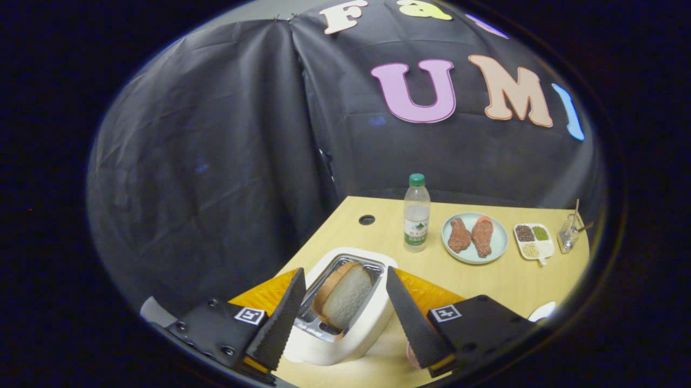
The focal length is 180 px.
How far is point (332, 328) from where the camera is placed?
142 millimetres

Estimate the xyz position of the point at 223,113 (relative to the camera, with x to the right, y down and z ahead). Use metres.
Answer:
(-0.400, -0.317, 0.388)

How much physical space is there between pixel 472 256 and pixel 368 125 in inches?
25.33

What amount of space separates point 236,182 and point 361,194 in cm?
55.7

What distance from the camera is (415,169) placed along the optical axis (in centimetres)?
68.3

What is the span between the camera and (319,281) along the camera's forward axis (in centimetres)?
21.8

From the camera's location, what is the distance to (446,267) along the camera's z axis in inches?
14.04

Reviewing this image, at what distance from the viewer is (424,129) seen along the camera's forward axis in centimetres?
57.9

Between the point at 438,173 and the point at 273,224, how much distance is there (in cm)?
69.8

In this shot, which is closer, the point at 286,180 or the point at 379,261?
the point at 379,261

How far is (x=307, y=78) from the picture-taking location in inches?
22.92

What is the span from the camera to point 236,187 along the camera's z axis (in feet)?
1.652

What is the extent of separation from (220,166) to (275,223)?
32.6 cm

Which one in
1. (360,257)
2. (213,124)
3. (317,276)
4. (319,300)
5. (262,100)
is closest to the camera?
(319,300)

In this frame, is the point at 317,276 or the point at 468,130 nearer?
the point at 317,276

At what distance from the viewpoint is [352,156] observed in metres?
0.761

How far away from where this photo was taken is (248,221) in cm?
55.5

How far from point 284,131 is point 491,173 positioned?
2.742ft

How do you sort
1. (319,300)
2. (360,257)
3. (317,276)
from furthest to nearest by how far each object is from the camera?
(360,257) → (317,276) → (319,300)

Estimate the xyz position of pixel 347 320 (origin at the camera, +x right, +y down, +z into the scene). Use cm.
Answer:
(-0.2, 14.6, 14.7)

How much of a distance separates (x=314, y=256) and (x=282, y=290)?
0.395m

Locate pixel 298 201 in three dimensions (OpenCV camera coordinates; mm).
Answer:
(-218, 2, 739)

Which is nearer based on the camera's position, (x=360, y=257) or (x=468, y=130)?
(x=360, y=257)
